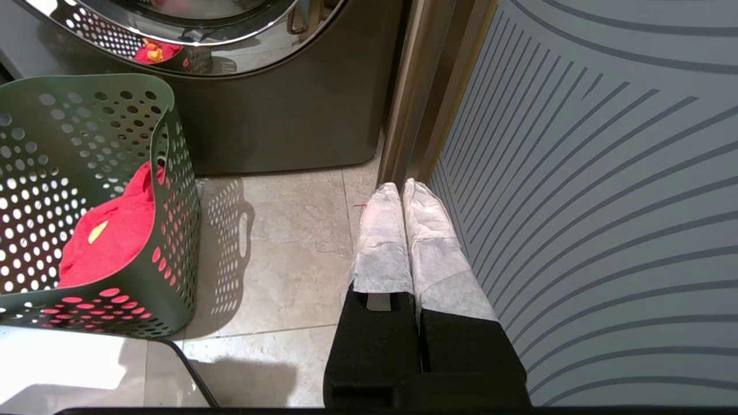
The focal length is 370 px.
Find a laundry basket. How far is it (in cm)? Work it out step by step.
Location: (85, 124)
Edge pixels: (100, 75), (100, 331)
Apparent size = 331 - 75 = 256 px
True size ≈ 43.5 cm
Distance = focal length · true size / apparent size = 370 · 43.5 / 256 = 62.9 cm
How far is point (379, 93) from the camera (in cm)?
81.5
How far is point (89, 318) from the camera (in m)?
0.53
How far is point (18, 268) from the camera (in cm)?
59.6
